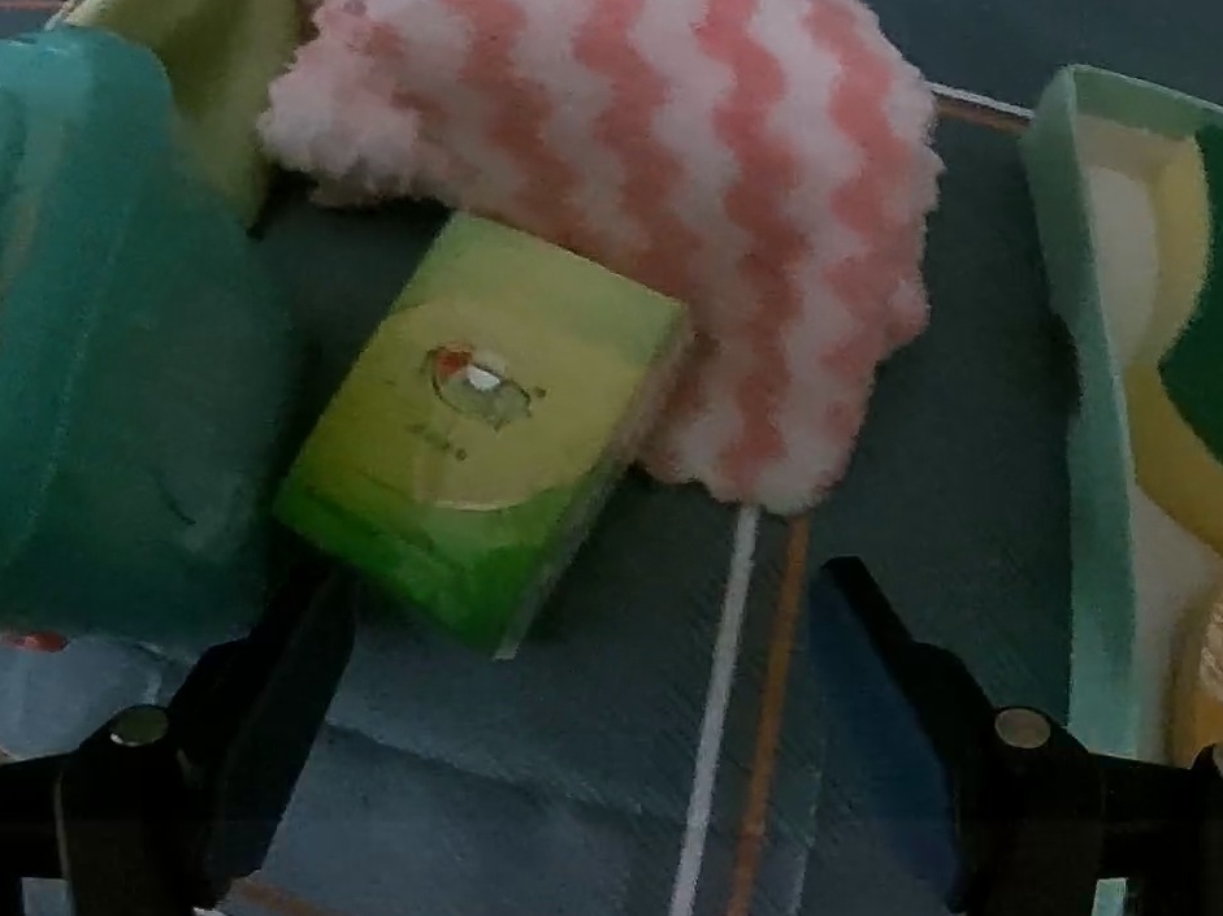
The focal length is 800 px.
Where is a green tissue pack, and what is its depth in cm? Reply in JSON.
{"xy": [481, 439], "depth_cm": 11.9}
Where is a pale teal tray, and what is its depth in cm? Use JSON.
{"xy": [1079, 244], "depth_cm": 13.7}
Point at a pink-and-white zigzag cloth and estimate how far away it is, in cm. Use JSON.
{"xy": [624, 140], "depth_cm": 12.4}
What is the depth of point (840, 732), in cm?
12.4
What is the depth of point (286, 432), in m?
0.143
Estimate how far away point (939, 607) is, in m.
0.133
